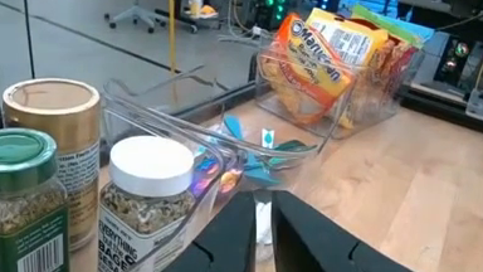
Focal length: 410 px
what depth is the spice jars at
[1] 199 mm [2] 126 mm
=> [1]
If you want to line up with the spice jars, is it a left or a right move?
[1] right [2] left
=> [2]
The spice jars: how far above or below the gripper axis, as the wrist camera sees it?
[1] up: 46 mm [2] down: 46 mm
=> [2]
